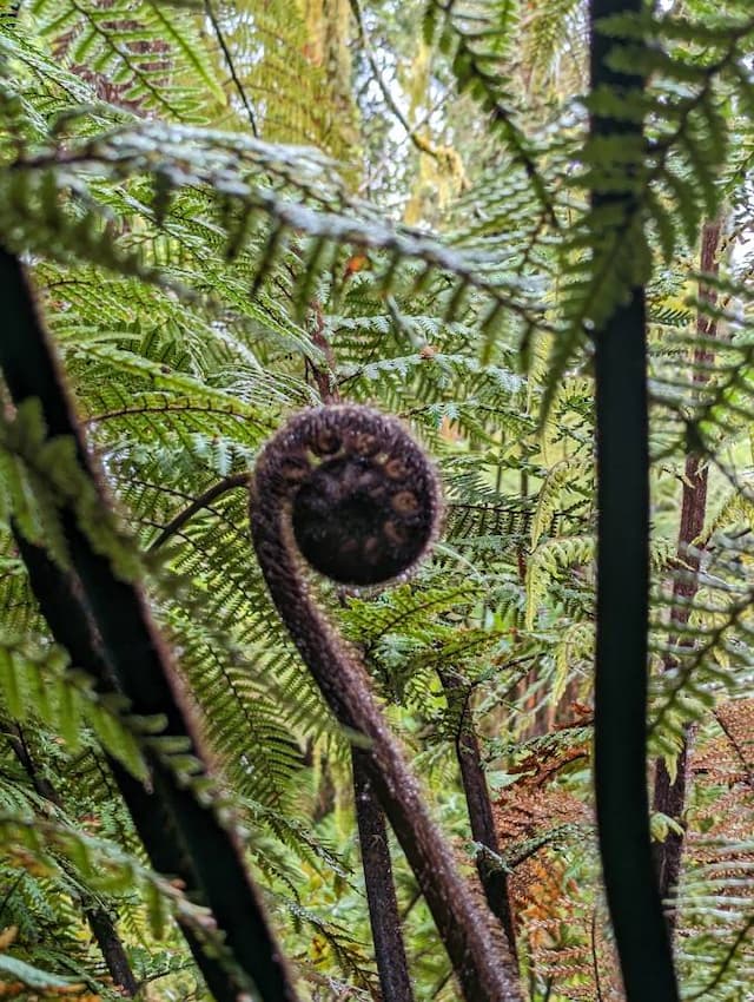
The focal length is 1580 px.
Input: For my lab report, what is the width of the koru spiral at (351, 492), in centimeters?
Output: 7.3 cm
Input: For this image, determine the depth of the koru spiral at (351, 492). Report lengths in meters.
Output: That's 0.738 m.
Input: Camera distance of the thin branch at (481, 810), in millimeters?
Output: I'd estimate 1173 mm.
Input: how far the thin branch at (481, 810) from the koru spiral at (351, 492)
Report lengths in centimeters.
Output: roughly 50.2 cm
